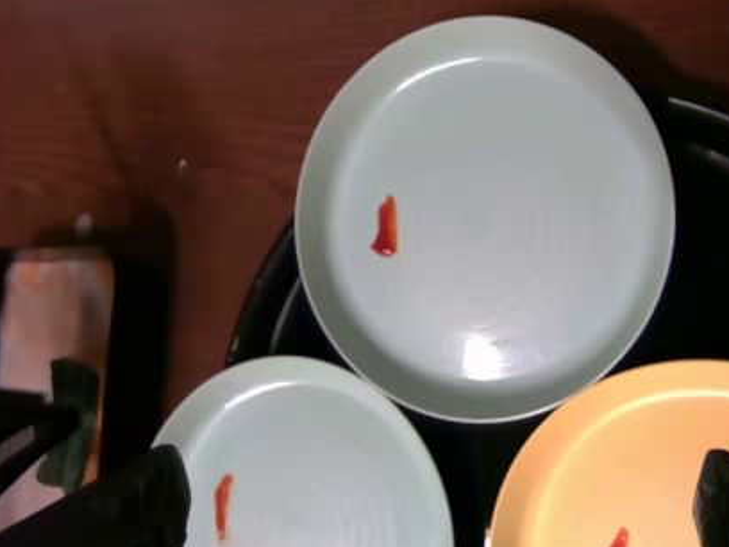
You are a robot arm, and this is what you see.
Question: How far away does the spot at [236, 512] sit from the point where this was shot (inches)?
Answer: 13.1 inches

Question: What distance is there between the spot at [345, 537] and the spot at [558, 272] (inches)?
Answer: 7.0 inches

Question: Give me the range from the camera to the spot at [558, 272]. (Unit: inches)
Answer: 10.1 inches

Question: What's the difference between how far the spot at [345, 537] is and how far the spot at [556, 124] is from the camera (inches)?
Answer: 2.0 inches

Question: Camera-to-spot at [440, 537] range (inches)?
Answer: 10.6 inches

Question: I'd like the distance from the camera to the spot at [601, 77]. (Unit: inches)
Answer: 9.1 inches

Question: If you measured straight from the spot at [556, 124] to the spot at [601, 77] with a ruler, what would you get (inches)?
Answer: 1.1 inches

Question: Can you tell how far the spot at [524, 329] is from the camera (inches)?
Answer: 10.4 inches

